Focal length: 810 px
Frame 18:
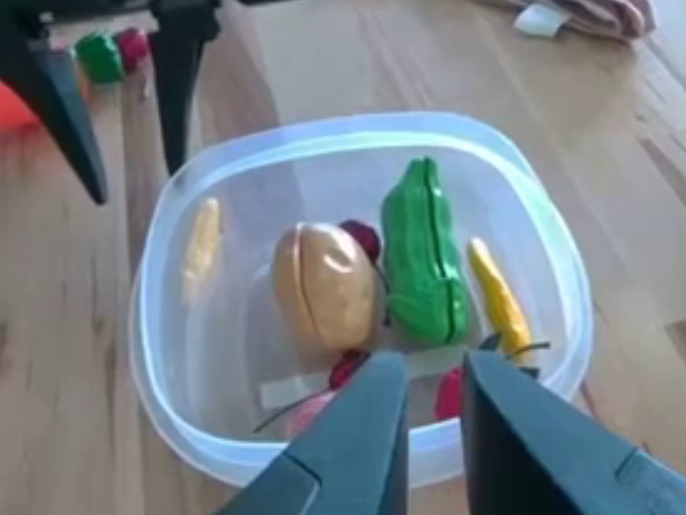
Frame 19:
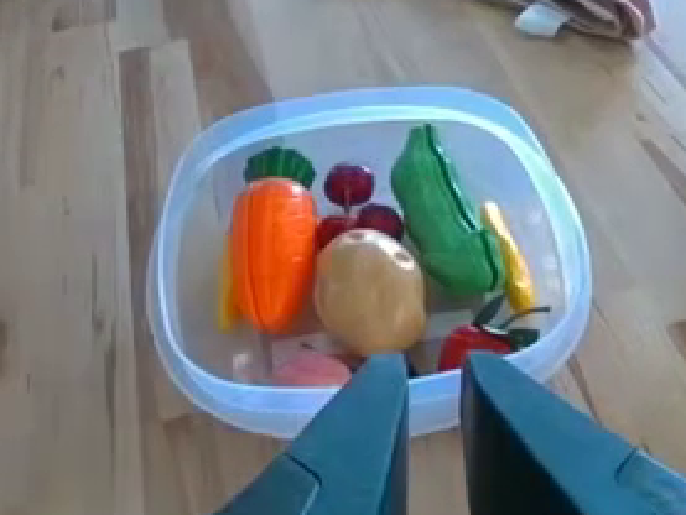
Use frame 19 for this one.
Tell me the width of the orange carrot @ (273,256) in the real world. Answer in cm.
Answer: About 3.7 cm.
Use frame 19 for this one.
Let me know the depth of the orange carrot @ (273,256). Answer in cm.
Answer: About 35.3 cm.
